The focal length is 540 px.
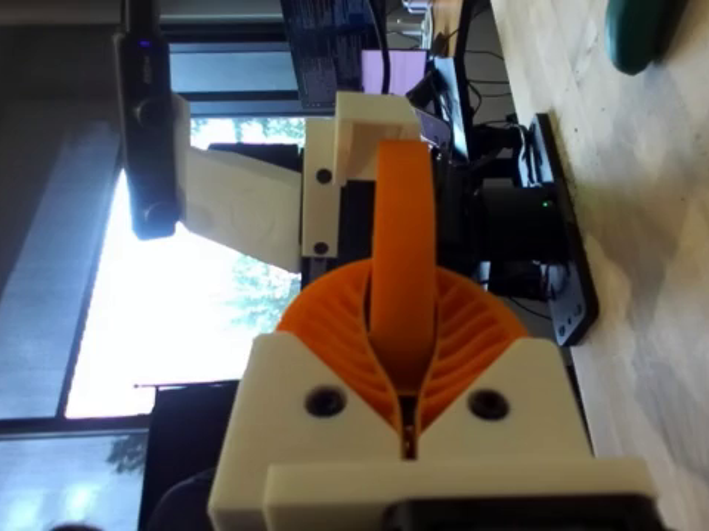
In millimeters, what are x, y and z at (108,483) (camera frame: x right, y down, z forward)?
(-965, 860, 2212)

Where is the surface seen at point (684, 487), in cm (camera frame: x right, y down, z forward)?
(17.4, 11.7, 27.4)

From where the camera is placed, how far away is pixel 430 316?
133 mm

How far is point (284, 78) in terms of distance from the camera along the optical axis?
10.441 feet

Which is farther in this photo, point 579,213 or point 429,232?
point 579,213

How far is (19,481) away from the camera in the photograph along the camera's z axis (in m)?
2.22

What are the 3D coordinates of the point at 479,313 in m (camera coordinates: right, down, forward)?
(0.033, 0.013, 0.141)

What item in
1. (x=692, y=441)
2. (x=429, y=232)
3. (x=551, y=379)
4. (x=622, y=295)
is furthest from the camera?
(x=622, y=295)

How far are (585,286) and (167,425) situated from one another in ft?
5.95

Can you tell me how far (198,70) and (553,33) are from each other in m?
3.10

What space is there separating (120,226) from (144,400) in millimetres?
844

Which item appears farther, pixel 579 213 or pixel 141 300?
pixel 141 300

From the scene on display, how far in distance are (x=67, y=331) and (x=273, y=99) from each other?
5.399ft

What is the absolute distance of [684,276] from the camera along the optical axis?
0.27m

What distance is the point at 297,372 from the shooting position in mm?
121

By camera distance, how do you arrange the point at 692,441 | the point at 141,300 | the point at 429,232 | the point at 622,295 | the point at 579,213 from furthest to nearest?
the point at 141,300 → the point at 579,213 → the point at 622,295 → the point at 692,441 → the point at 429,232

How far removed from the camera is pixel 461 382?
4.80 inches

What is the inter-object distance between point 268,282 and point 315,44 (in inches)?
45.29

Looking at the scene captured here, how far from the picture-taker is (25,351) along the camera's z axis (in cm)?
238.2

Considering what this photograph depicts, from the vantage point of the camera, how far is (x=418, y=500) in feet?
0.28

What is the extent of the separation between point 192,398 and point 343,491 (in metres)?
2.00

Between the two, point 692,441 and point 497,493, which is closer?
point 497,493

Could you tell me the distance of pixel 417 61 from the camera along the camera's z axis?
3.465 feet
